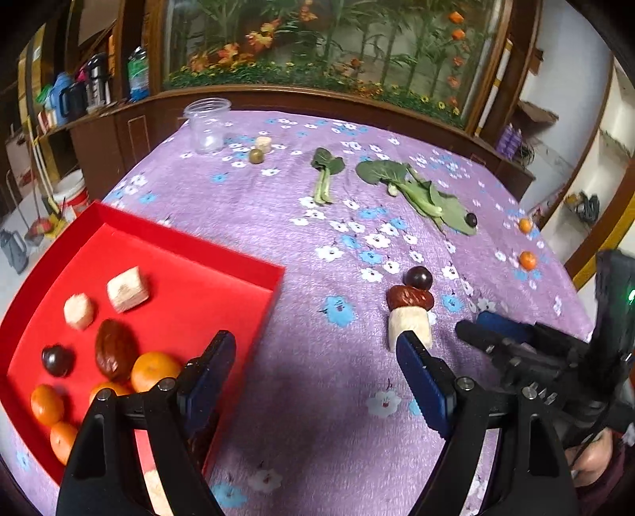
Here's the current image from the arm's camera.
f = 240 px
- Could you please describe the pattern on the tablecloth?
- The tablecloth has a floral pattern of small white and blue flowers.
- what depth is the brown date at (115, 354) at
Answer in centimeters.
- 11.0 cm.
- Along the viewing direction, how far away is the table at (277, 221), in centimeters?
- 25.8 cm.
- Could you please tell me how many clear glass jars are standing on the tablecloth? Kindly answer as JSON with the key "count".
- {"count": 1}
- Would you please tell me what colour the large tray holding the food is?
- The large tray is red.
